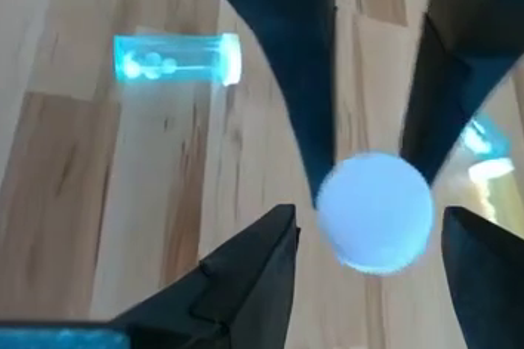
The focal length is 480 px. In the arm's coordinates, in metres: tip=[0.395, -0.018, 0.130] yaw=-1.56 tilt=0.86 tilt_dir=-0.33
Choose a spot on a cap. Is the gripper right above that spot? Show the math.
Cap: at (373, 213)
Where the gripper would land: (379, 229)
Offset right in the image ≈ -0.005 m
Offset up in the image ≈ 0.001 m
Image right, in the arm's axes = (cos(yaw), sin(yaw)) = (cos(-1.56), sin(-1.56)) = (0.011, -1.000)
Image up, in the arm's axes = (-sin(yaw), cos(yaw)) = (1.000, 0.011)
Move = offset right × image right + offset up × image up = -0.005 × (0.011, -1.000) + 0.001 × (1.000, 0.011) = (0.001, 0.005) m
Target = tip + move = (0.395, -0.018) + (0.001, 0.005) = (0.396, -0.013) m
Length of the move = √(0.001² + 0.005²) = 0.005 m
Lined up (within 0.02 m)? 0.005 < 0.02, so yes
